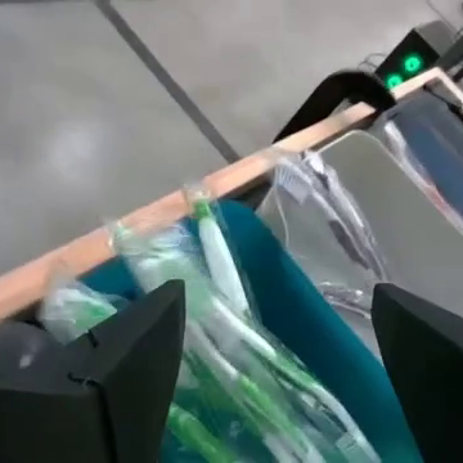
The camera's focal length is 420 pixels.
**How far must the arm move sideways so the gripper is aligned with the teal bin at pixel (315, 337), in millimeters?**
31 to the right

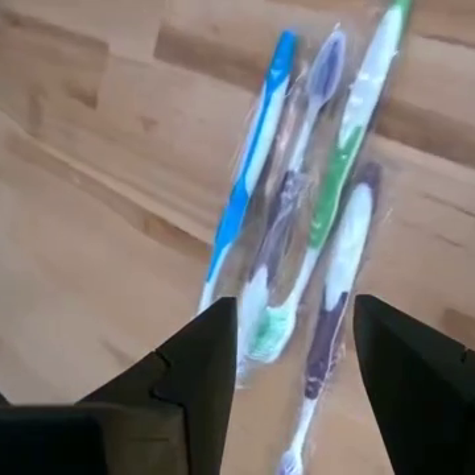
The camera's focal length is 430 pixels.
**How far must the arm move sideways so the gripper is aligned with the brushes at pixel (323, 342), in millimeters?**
20 to the right

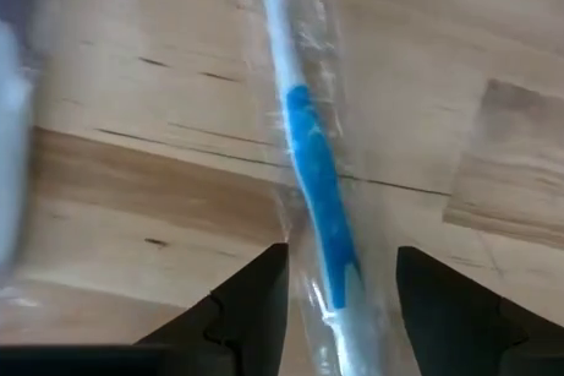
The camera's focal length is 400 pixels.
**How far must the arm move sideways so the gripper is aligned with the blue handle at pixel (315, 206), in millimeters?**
11 to the left

